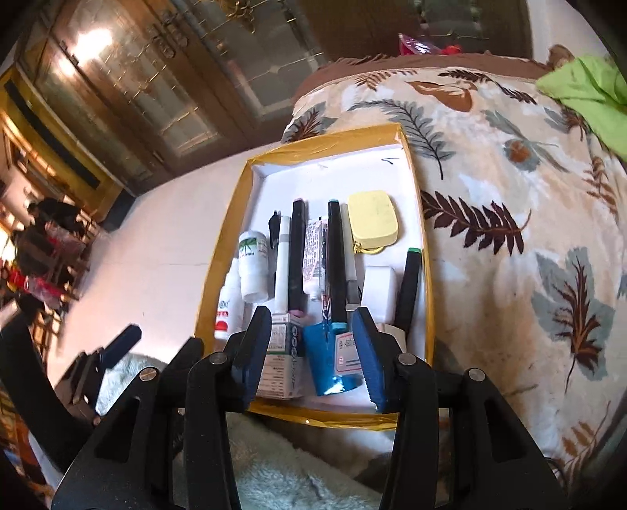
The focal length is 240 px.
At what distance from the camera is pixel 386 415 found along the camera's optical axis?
0.145 metres

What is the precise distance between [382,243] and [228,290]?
0.552 ft

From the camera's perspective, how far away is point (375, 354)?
0.261 feet

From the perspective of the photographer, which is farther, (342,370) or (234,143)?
(234,143)

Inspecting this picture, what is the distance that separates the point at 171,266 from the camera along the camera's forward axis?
1.114m

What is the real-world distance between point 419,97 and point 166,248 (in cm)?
138.5

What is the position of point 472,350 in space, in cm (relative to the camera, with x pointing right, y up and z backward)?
(13.6, -8.0, -16.0)

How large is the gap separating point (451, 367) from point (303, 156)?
1.017ft

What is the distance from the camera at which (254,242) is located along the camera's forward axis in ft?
0.867

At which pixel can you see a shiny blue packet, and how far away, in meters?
[323, 353], 0.192 meters

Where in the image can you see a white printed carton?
(284, 353)

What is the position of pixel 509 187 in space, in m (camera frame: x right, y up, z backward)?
(0.226, 0.078, -0.198)

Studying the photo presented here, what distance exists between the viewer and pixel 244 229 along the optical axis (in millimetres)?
319

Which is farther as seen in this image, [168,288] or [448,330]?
[168,288]

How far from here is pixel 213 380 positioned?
2.54 inches

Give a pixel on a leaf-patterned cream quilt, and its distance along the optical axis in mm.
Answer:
(509, 235), 182 mm

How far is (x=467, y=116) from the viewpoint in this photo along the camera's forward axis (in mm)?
266

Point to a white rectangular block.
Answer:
(378, 286)

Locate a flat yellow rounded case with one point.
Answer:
[372, 221]

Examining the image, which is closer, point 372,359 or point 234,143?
point 372,359

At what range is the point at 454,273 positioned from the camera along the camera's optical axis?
19.7cm

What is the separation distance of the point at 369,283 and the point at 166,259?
1297 mm
